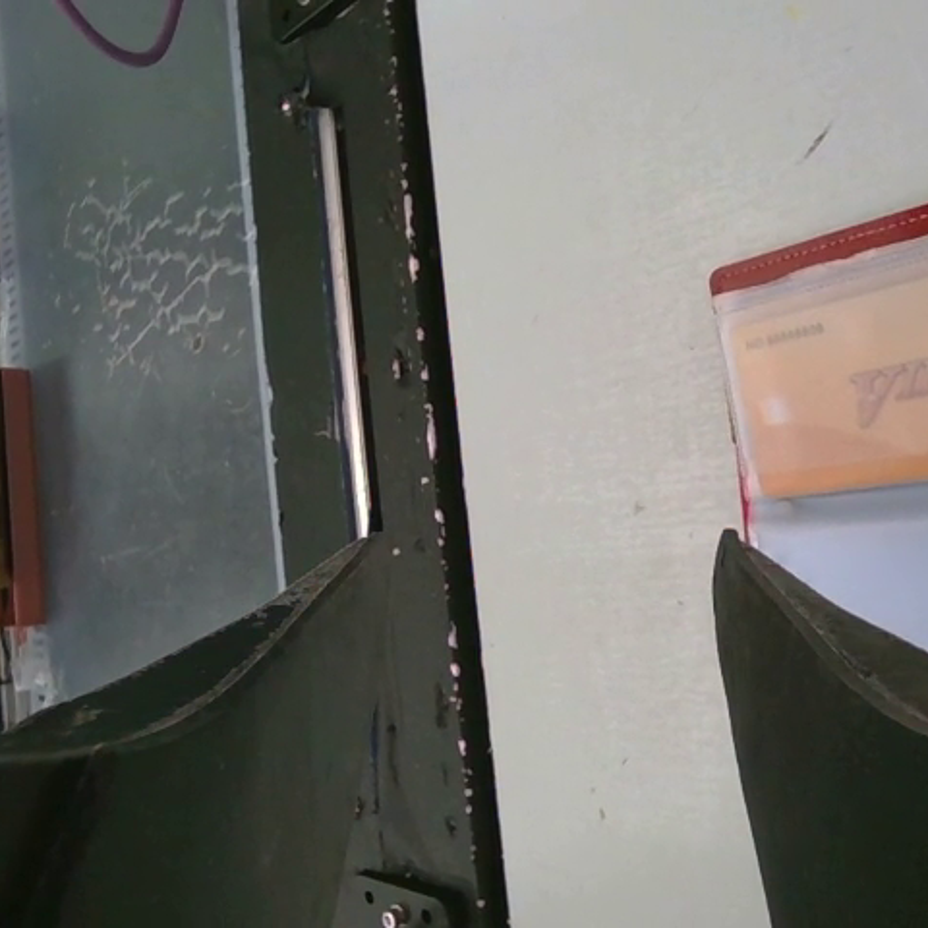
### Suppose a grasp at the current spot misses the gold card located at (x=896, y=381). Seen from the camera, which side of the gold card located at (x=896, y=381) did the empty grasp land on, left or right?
Left

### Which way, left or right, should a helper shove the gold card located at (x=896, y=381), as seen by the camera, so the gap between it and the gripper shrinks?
Left

